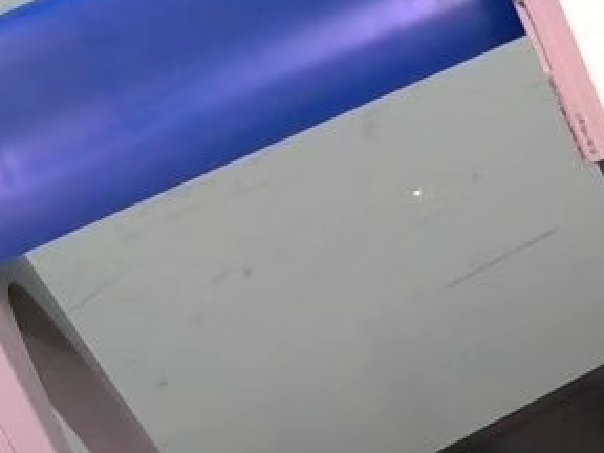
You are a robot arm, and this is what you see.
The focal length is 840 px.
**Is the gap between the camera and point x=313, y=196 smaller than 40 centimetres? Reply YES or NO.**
NO

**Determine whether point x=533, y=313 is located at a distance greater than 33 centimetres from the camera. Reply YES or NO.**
YES

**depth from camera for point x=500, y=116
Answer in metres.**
0.667 metres

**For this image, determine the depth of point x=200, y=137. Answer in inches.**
10.9 inches

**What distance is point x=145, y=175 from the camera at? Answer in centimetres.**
27.9 centimetres

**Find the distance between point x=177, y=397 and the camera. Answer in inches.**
27.0 inches

